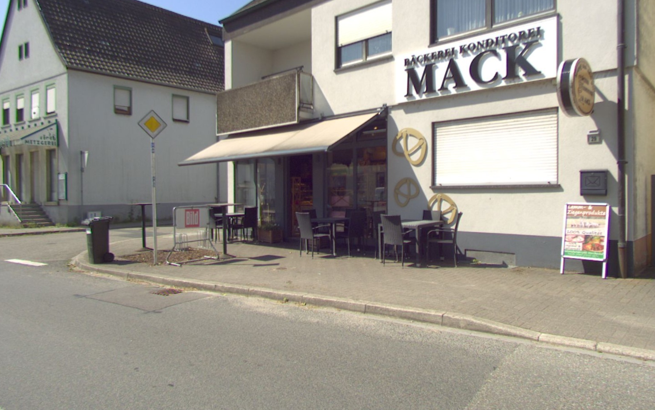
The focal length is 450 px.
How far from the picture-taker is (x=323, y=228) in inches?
368

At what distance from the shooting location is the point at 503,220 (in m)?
8.16

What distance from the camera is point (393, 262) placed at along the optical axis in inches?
350

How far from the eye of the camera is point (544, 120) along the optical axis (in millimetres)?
7708

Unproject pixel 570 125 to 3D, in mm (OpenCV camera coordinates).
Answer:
(4001, -1266, 7342)

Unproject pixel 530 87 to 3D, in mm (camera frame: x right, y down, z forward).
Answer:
(3534, -1975, 7758)

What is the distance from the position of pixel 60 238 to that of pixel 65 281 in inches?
382

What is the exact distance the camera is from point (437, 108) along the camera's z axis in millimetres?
9027

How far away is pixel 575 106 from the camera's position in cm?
631

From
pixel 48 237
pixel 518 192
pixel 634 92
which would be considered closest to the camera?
pixel 634 92

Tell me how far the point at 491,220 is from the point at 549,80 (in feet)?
8.34

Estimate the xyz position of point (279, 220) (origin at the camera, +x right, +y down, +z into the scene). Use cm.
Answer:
(-131, 41, 1245)

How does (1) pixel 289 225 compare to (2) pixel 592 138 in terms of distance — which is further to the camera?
(1) pixel 289 225

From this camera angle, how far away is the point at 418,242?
28.7ft

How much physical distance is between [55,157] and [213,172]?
7571mm

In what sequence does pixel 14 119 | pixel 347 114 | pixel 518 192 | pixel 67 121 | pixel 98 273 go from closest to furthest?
pixel 518 192 → pixel 98 273 → pixel 347 114 → pixel 67 121 → pixel 14 119

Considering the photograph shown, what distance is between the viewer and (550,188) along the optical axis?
7591 millimetres

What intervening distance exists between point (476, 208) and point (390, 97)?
301cm

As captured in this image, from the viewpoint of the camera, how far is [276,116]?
453 inches

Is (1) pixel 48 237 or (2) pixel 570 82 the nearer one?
(2) pixel 570 82

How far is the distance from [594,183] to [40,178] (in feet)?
76.7

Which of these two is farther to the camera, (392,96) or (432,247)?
(392,96)

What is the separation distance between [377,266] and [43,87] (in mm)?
20392
